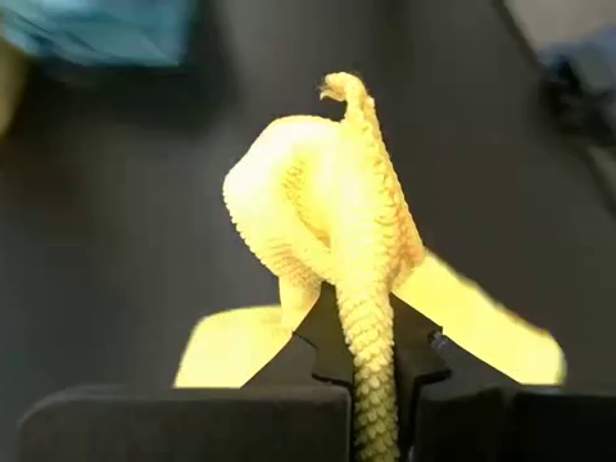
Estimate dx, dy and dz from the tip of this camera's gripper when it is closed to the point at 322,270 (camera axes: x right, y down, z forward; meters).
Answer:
(-0.008, -0.010, 0.002)

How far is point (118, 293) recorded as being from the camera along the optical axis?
1.069ft

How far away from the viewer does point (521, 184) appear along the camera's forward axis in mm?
318

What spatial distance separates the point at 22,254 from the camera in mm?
348

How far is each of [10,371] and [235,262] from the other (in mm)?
187

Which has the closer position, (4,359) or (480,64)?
(4,359)

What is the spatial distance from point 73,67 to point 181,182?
16.7 centimetres

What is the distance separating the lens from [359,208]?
99mm

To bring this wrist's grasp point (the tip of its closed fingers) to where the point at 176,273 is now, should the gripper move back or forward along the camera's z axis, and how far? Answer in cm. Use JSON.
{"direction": "forward", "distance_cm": 21.7}

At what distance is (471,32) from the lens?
0.38 meters

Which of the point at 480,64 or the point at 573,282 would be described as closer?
the point at 573,282

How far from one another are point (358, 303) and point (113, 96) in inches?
15.58

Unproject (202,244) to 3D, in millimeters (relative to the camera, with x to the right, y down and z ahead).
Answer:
(-84, 11, 332)

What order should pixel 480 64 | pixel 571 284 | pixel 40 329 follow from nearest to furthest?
1. pixel 571 284
2. pixel 40 329
3. pixel 480 64

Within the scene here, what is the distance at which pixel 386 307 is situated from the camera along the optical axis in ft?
0.28

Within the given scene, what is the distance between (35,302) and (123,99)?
0.647ft

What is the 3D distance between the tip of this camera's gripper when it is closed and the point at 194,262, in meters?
0.24

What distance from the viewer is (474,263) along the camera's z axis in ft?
0.99

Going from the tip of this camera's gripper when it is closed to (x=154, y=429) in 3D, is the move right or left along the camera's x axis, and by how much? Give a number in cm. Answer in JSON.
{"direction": "left", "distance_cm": 2.5}

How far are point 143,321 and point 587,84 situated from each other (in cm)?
36.7

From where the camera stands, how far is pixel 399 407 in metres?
0.07

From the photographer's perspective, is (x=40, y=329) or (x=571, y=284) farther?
(x=40, y=329)

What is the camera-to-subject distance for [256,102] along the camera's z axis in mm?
377

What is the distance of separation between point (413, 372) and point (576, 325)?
0.28m

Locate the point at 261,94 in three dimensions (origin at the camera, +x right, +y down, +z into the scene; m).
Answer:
(-0.042, -0.124, 0.380)

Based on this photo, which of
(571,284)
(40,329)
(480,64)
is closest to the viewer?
(571,284)

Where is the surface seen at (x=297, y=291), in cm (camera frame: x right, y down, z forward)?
(-0.3, 1.8, 12.0)
